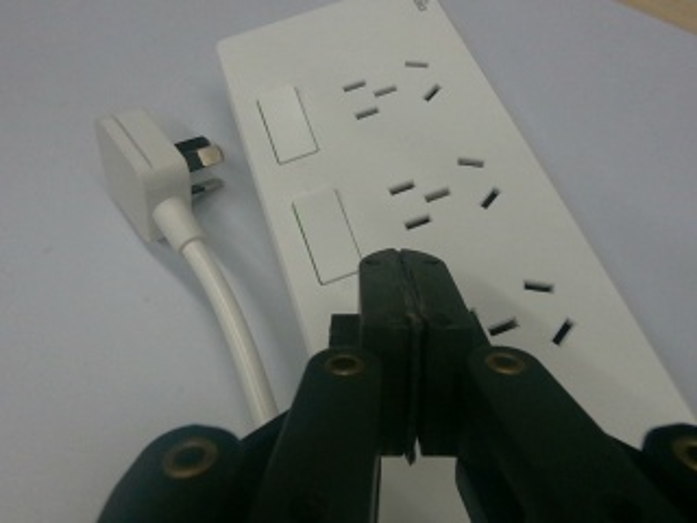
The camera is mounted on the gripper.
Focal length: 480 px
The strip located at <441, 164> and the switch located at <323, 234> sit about 4.3 cm from each other.
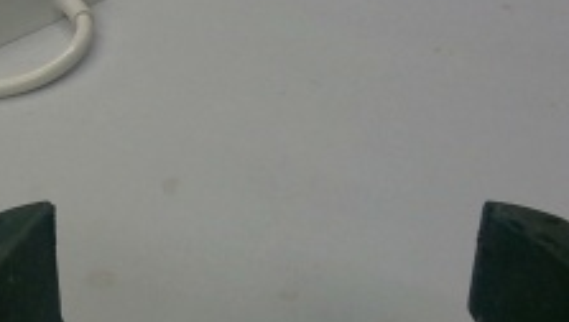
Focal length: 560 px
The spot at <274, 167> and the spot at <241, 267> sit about 4.4 cm from each other.
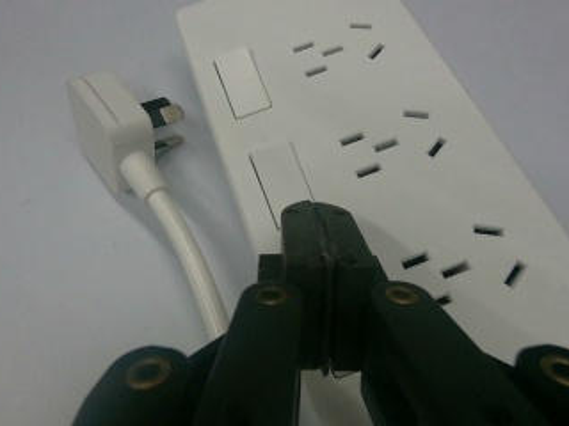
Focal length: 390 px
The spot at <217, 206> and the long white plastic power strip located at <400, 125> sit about 7.3 cm from each other.
